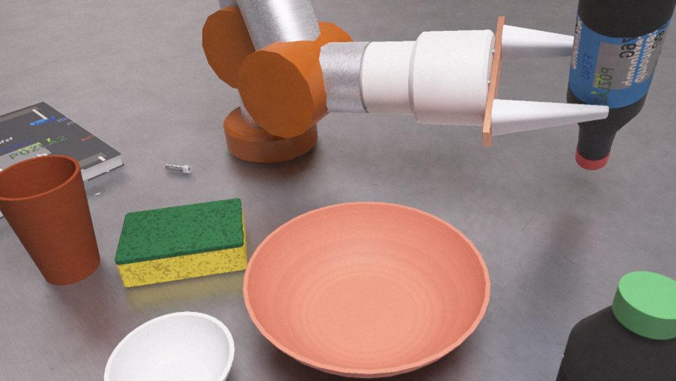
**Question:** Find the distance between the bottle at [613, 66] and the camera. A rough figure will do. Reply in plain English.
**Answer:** 15 inches, roughly.

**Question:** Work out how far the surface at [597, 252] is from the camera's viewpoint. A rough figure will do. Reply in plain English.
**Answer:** Roughly 19 inches from the viewpoint.

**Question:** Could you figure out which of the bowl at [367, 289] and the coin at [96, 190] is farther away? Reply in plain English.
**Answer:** Looks like the coin.

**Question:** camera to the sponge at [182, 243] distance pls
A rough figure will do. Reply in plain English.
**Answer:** Close to 18 inches.

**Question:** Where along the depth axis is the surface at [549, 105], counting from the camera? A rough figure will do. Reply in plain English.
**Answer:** Looks like 17 inches.

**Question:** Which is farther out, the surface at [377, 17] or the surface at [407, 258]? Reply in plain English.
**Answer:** Farther: the surface at [377, 17]

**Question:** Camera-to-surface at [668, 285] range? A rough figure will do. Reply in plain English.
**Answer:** 10 inches or so.

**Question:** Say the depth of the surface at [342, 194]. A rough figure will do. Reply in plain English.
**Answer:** I'd say 22 inches.

